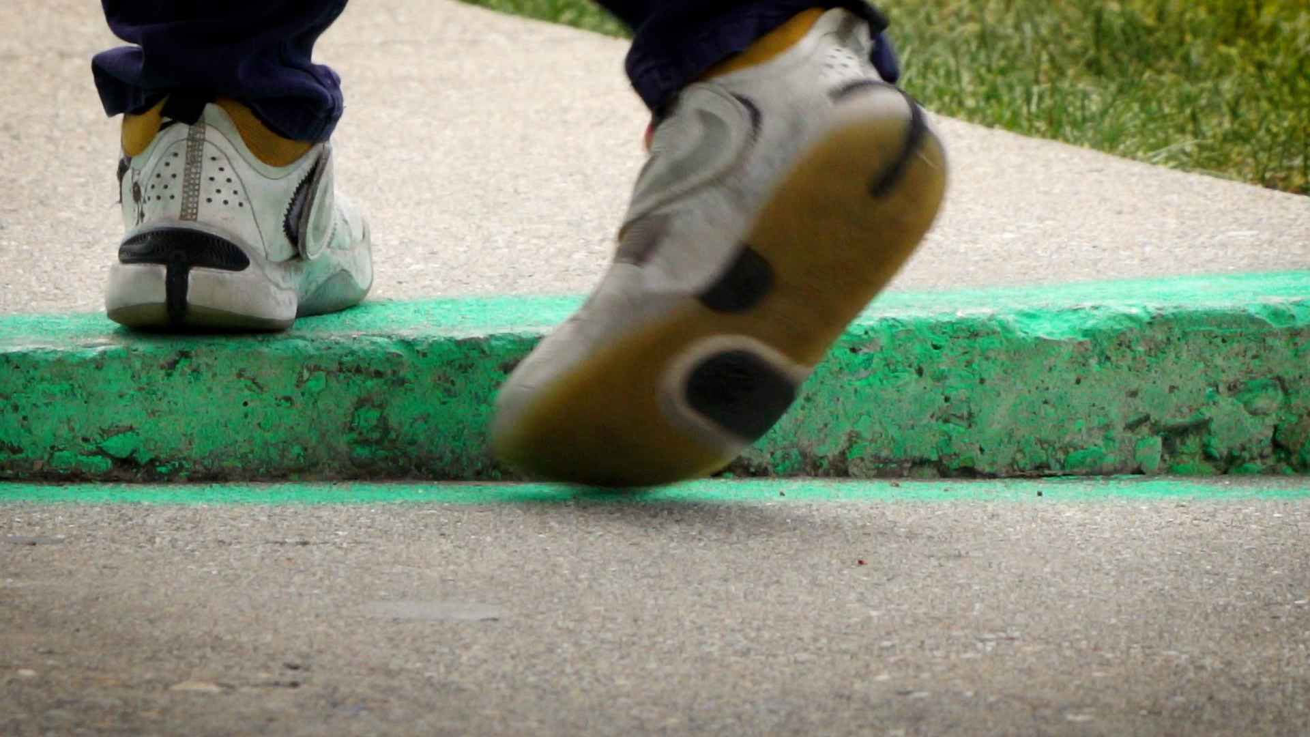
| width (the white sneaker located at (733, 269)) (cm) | 11.4 |
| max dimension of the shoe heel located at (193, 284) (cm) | 9.6 |
